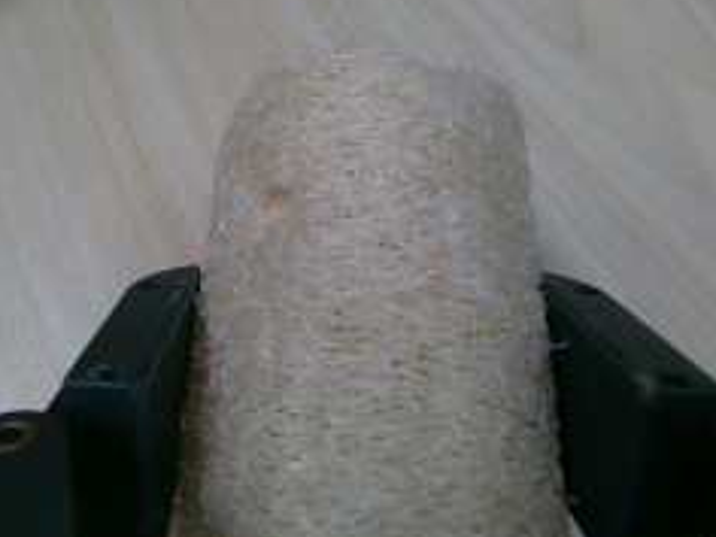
quick q: the beige loofah sponge at column 365, row 359 under 10 centimeters from the cam?
Answer:
Yep.
Guess how far pixel column 571, row 411 is from the lens. Roughly is fine.
Answer:
8 centimeters.
quick q: pixel column 577, row 92 farther from cam than pixel column 86, row 414?
Answer:
Yep.
Work out how far pixel column 556, row 326 is from the camera's viewpoint. Roughly is fine.
Answer:
9 centimeters.
Looking at this photo, what's the depth of pixel column 53, row 62? Roughly is fine.
Answer:
15 centimeters.
